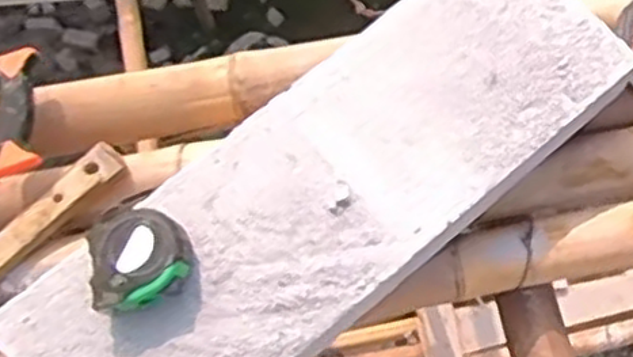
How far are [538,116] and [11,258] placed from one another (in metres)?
0.504

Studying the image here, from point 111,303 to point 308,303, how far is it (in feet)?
0.519

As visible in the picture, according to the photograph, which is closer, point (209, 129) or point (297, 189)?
point (297, 189)

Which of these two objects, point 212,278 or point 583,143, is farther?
point 583,143

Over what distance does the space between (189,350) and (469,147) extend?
0.979 ft

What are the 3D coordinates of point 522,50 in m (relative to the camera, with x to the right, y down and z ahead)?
(0.193, -0.120, 0.801)

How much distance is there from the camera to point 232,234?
0.769 m

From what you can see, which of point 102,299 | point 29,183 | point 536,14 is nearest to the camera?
point 102,299

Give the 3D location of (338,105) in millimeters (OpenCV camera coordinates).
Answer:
(21, -67, 800)

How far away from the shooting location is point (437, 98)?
80.0 centimetres

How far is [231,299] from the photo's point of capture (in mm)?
751

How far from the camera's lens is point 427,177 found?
2.537 ft

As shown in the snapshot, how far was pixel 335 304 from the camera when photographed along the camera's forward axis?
74.5 cm

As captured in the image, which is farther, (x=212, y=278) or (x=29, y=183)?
(x=29, y=183)

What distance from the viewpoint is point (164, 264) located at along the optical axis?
732 mm

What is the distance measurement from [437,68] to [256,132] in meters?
0.177

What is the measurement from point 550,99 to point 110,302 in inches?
16.46

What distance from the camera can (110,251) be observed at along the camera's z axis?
73.7 cm

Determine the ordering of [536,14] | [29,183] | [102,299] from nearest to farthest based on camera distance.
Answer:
[102,299] → [536,14] → [29,183]

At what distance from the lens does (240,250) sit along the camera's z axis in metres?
0.765

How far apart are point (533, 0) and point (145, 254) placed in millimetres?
421

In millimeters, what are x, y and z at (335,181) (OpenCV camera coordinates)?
(18, 2, 778)

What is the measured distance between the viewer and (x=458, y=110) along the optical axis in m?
0.793
